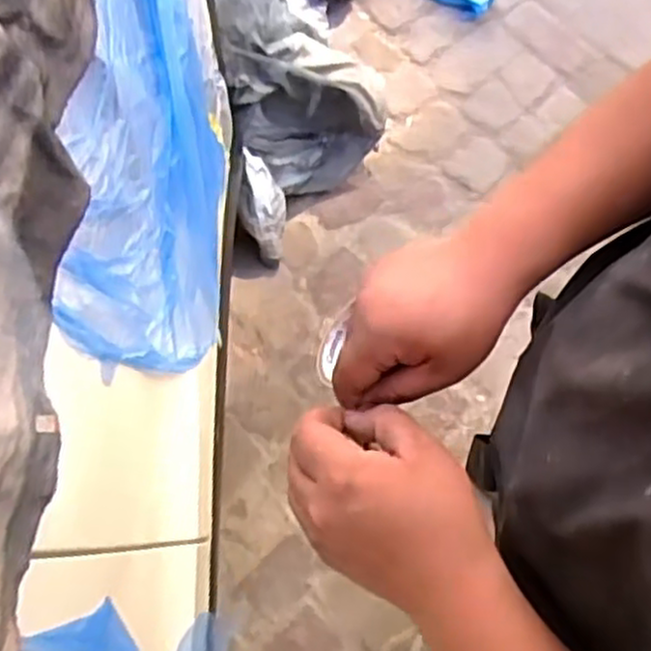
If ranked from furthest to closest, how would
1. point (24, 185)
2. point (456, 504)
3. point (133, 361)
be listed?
1. point (133, 361)
2. point (24, 185)
3. point (456, 504)

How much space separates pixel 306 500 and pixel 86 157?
0.51m

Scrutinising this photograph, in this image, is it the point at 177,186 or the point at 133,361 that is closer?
the point at 133,361

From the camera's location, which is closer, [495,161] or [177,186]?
[177,186]

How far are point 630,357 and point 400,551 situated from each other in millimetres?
159

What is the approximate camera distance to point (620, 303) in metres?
0.36

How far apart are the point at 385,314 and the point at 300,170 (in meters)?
1.11

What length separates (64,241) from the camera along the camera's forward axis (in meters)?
0.71

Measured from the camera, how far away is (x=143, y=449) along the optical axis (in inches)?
42.07

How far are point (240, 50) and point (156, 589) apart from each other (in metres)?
0.81

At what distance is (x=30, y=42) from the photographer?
693 mm

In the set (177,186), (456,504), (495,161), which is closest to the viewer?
(456,504)

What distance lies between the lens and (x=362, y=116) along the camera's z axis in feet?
4.76

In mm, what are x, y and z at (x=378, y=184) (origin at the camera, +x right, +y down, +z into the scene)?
(122, -312, 1566)

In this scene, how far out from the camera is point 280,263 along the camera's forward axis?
1560mm

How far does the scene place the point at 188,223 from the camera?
1009mm

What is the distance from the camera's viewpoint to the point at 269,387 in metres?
1.50

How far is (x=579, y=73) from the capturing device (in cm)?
160.6

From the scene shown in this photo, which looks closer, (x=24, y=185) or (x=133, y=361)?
(x=24, y=185)

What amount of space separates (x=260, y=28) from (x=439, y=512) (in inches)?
40.79

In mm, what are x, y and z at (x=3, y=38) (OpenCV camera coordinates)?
(-251, -236, 641)

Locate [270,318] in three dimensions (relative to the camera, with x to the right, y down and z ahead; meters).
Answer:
(-0.099, -0.021, 1.560)

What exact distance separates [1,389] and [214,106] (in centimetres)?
56.6
